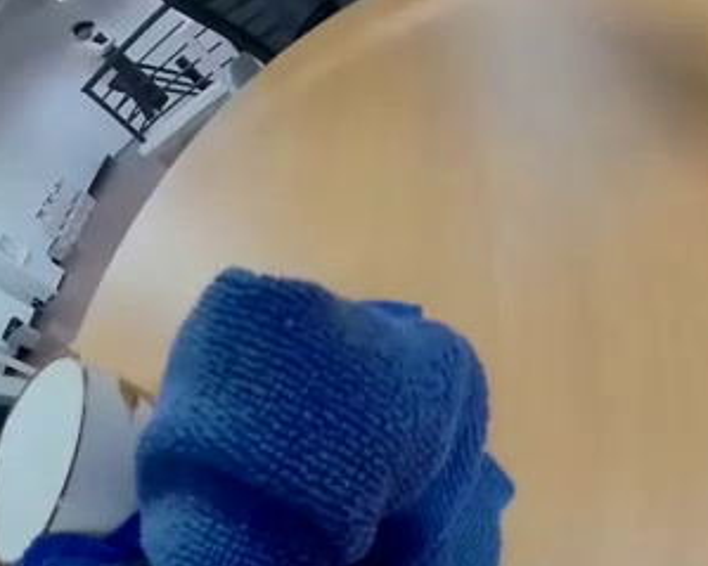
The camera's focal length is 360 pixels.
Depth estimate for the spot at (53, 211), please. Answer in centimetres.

roughly 299.0 cm

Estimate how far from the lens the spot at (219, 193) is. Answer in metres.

roughly 0.323 m

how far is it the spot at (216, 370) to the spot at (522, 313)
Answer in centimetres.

roughly 12.9 cm

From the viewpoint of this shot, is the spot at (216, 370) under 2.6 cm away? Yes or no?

no

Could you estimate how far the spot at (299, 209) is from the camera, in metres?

roughly 0.250 m

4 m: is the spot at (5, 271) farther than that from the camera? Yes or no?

no

